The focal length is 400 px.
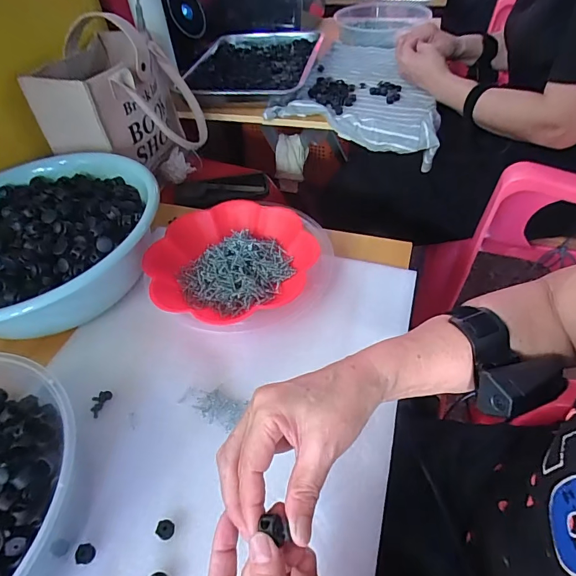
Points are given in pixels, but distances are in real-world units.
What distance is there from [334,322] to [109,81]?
0.448 m

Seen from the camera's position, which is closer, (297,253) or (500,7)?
(297,253)

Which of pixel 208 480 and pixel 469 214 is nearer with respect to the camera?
pixel 208 480

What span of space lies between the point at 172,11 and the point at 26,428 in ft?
2.498

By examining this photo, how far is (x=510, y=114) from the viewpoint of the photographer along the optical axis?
0.608 metres

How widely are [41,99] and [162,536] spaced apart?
584mm

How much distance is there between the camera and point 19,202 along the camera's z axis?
1.741 ft

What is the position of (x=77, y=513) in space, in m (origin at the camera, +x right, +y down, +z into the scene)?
(-0.180, 0.194, 0.345)

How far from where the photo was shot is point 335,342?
0.461 meters

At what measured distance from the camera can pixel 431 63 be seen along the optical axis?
645 mm

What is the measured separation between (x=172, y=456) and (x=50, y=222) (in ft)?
0.965

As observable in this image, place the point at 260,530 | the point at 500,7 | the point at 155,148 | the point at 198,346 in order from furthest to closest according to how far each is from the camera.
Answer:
1. the point at 500,7
2. the point at 155,148
3. the point at 198,346
4. the point at 260,530

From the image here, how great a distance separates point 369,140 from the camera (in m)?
0.663

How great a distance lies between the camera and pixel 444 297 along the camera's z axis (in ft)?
2.691

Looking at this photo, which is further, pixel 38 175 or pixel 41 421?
pixel 38 175

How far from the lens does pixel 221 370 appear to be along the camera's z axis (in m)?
0.432

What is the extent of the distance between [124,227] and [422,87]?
54.6 centimetres

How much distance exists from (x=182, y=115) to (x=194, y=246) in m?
0.332

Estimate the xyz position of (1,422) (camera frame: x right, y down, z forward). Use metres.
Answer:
(-0.256, 0.121, 0.360)

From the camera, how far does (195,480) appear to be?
0.363 metres

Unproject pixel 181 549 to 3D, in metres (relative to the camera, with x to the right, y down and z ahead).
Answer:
(-0.087, 0.215, 0.331)

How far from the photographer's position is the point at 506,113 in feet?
2.004

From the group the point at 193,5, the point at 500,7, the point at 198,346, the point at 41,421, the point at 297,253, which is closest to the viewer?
the point at 41,421
